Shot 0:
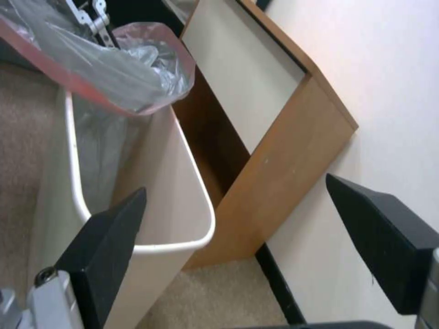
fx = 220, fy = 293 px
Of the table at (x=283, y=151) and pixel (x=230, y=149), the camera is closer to the table at (x=283, y=151).
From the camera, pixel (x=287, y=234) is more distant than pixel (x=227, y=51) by twenty-one centimetres.
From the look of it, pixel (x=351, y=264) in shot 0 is fifty-eight centimetres from the camera.
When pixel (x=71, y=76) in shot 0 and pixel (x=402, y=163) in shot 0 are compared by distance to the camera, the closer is pixel (x=71, y=76) in shot 0.
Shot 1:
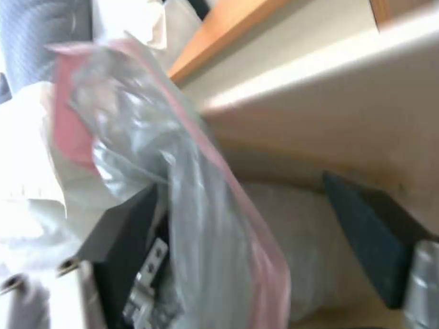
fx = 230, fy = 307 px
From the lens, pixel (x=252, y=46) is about thirty-four centimetres away.
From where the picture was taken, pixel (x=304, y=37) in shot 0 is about seventy-three centimetres away.
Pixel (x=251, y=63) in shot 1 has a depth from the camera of thirty-six centimetres.
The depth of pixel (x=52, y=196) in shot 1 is thirty-two centimetres.
